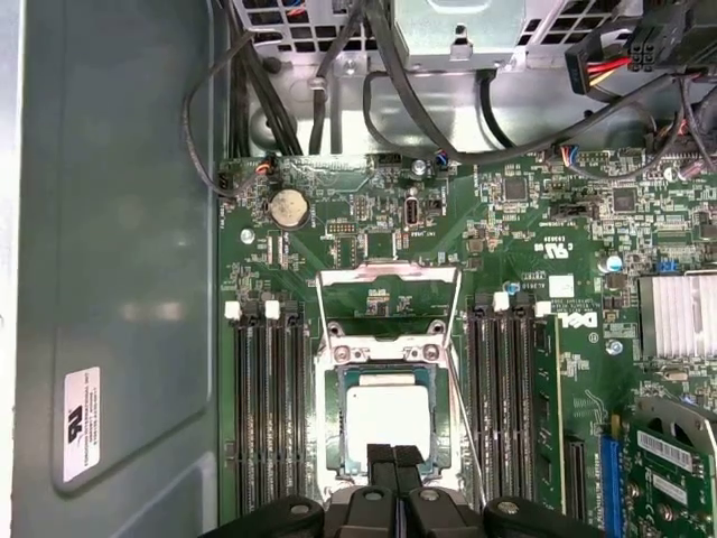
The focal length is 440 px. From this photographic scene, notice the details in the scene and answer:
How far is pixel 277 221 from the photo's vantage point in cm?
23.7

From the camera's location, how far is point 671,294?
0.224 m

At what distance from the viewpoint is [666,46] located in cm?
15.7

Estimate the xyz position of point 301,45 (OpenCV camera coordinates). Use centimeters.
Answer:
(-3.2, -12.9, 24.7)

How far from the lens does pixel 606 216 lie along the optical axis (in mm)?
237

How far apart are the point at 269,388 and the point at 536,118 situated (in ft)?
0.703

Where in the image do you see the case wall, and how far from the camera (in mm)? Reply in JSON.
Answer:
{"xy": [113, 281], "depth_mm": 148}

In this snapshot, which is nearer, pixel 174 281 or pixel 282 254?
pixel 174 281

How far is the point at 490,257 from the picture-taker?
9.39 inches

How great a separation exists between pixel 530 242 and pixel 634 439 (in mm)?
107

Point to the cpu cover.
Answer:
(391, 272)

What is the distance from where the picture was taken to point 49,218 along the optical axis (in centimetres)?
11.8

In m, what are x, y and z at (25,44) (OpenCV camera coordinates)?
(-0.081, -0.056, 0.107)

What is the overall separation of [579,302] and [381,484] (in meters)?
0.167

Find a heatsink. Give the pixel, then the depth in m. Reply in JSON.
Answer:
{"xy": [678, 315], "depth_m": 0.223}

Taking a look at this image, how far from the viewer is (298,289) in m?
0.241

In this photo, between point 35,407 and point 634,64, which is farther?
point 634,64

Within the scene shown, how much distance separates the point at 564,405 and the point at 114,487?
0.209m

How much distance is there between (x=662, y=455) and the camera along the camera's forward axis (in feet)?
0.608

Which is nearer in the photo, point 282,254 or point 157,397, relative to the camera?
point 157,397
